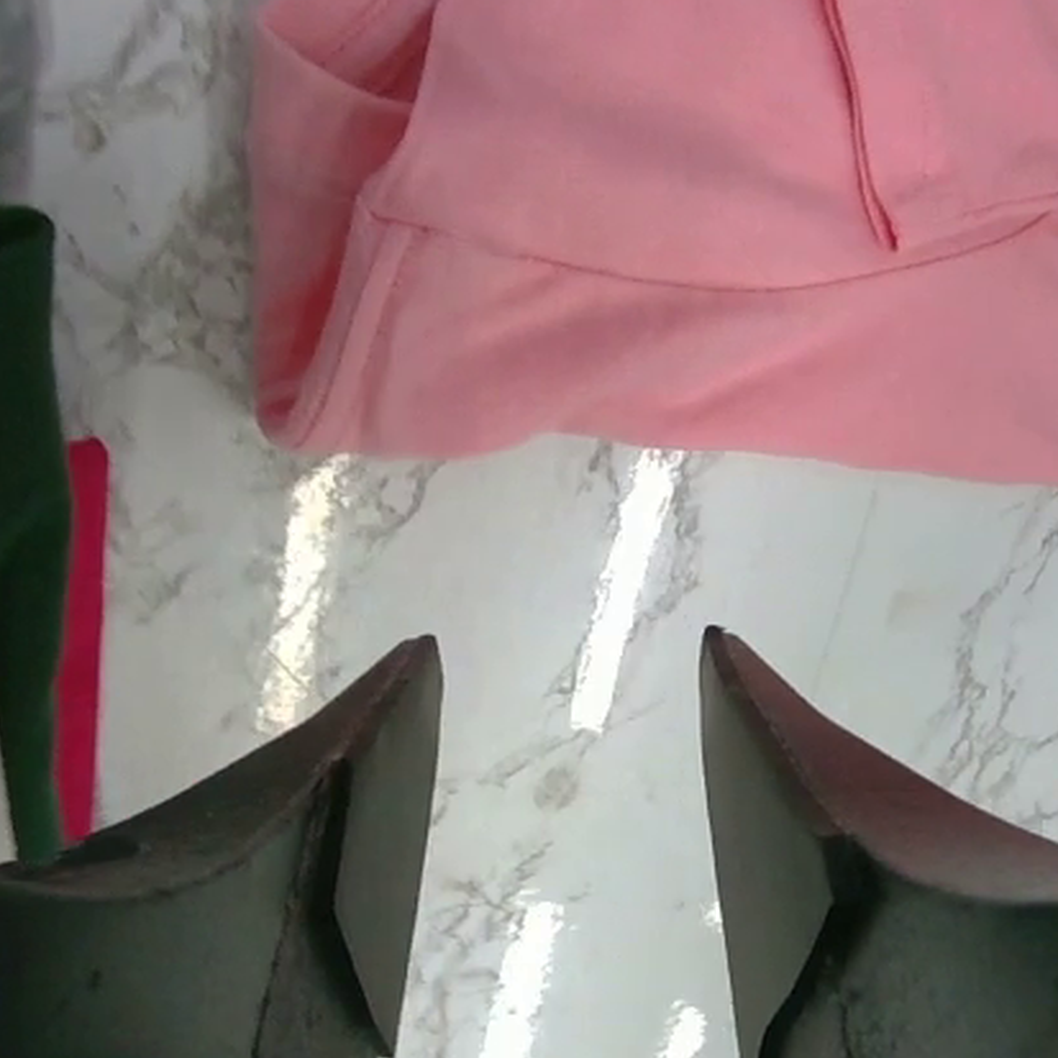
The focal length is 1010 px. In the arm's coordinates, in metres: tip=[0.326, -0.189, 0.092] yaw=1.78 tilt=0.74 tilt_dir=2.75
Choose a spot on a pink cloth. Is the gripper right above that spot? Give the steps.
Pink cloth: at (961, 198)
Spot straight below the gripper: (399, 531)
Gap right in the picture: about 0.142 m
Gap up in the picture: about 0.069 m
Picture right, in the arm's axes = (cos(yaw), sin(yaw)) = (cos(1.78), sin(1.78)) = (-0.208, 0.978)
Picture up, in the arm's axes = (-sin(yaw), cos(yaw)) = (-0.978, -0.208)
Move = gap right * picture right + gap up * picture up = 0.142 * (-0.208, 0.978) + 0.069 * (-0.978, -0.208) = (-0.097, 0.125) m
New position = tip + move = (0.326, -0.189) + (-0.097, 0.125) = (0.229, -0.064) m
Distance to move = sqrt((-0.097)^2 + 0.125^2) = 0.158 m
Lined up (within 0.02 m)? 0.158 >= 0.02, so no
